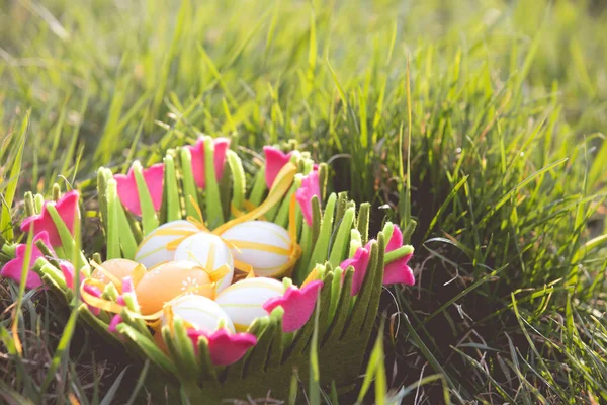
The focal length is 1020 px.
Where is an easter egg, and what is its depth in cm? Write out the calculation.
Position in the image: (171, 285)
Edges: (137, 296), (206, 273)
Size in pixels = √((206 - 137)² + (296 - 273)²) = 73 px
Real size ≈ 5.3 cm
Depth = focal length · real size / size in pixels = 1020 · 5.3 / 73 = 74.1 cm
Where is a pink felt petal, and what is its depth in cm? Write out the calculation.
Position in the image: (225, 344)
Edges: (189, 337), (256, 343)
Size in pixels = √((256 - 189)² + (343 - 337)²) = 67 px
Real size ≈ 4.4 cm
Depth = focal length · real size / size in pixels = 1020 · 4.4 / 67 = 67.0 cm
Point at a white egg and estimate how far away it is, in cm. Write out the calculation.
Position in the image: (261, 246)
Edges: (227, 230), (288, 259)
Size in pixels = √((288 - 227)² + (259 - 230)²) = 68 px
Real size ≈ 5.4 cm
Depth = focal length · real size / size in pixels = 1020 · 5.4 / 68 = 81.0 cm
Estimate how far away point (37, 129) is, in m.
1.093
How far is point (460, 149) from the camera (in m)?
0.921
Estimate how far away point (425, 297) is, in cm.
85.8
